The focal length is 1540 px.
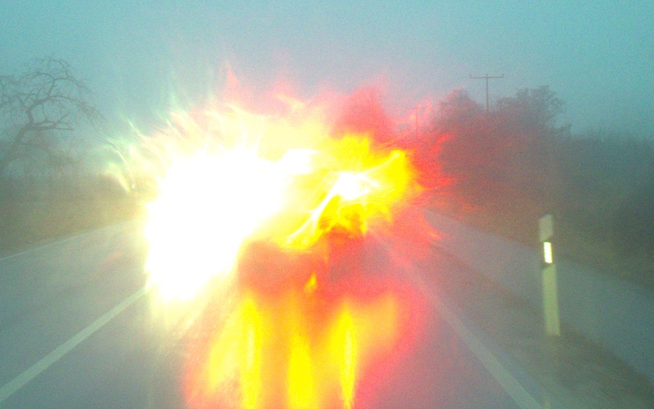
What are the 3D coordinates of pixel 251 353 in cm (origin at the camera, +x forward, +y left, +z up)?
(2028, 99, -196)

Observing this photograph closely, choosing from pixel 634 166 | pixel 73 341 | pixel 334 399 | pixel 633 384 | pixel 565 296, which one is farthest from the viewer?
pixel 634 166

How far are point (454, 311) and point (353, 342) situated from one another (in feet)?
13.7

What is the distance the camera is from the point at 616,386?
37.6ft

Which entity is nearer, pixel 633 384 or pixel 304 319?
pixel 633 384

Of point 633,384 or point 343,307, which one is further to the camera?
point 343,307

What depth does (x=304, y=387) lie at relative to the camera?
66.3 feet

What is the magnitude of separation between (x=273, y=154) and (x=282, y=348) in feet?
8.30

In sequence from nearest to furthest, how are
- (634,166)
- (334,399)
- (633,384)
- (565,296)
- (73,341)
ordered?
(633,384)
(73,341)
(565,296)
(334,399)
(634,166)

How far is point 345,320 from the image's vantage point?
66.7ft

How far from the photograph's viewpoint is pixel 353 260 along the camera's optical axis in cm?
2044

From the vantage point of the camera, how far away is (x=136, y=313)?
16.2 m

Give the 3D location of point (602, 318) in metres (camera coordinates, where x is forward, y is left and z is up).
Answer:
(16.44, -2.94, -1.21)

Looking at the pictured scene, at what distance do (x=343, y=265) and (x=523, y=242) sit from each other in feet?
21.8

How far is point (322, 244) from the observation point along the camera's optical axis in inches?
803

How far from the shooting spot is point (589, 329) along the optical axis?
13.9 m

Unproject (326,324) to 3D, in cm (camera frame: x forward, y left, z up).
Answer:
(2037, 1, -158)

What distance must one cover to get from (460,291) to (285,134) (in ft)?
11.3

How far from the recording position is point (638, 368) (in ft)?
41.0

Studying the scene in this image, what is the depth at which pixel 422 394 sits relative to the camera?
1029 cm

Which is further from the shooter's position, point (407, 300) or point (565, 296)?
point (407, 300)

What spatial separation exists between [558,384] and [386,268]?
30.3 feet

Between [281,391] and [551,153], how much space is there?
25.2 m
